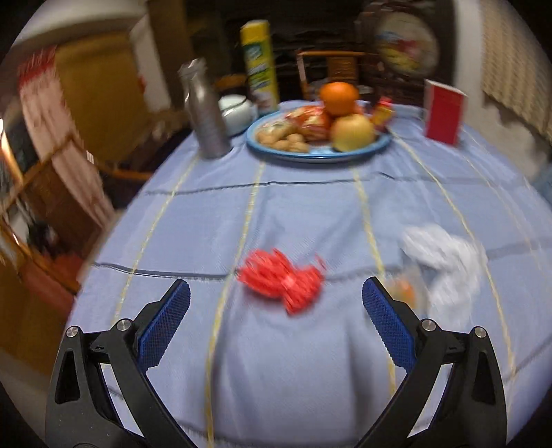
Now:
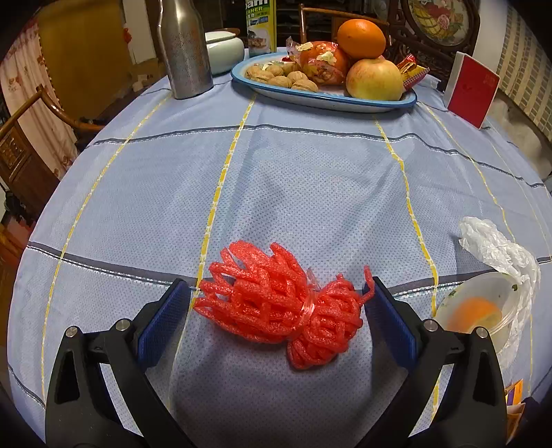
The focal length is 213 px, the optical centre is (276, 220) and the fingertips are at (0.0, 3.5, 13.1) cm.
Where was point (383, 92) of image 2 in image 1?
[357, 143]
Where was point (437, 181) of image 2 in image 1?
[395, 205]
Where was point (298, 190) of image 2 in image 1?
[294, 225]
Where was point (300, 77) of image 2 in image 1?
[295, 139]
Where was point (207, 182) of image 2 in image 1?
[237, 222]
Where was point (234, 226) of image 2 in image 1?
[255, 247]
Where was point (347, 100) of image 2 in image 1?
[328, 156]
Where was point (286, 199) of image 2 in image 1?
[286, 230]
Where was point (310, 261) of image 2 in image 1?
[298, 262]
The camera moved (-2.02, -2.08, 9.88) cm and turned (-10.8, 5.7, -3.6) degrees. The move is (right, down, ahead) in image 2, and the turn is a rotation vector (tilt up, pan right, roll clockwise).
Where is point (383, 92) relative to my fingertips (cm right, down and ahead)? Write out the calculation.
Same point in image 1: (357, 143)
Lens distortion: too large to triangulate
Depth by eye ≈ 20.9 cm
Right of the camera ≈ 13.5 cm
Down from the camera ≈ -16.2 cm
From the fingertips = (right, down, depth) − fingertips = (13.5, -16.2, 20.9) − (0.0, 3.5, 13.1) = (13.5, -19.7, 7.8) cm
Would closing now pinch that exact spot? no
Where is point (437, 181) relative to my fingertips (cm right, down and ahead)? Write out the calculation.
Same point in image 1: (395, 205)
Lens distortion: too large to triangulate
Depth by eye ≈ 16.1 cm
Right of the camera ≈ 15.6 cm
Down from the camera ≈ -3.8 cm
From the fingertips = (right, down, depth) − fingertips = (15.6, -3.8, 16.1) − (0.0, 3.5, 13.1) = (15.6, -7.3, 3.0) cm
Would closing now pinch that exact spot? no
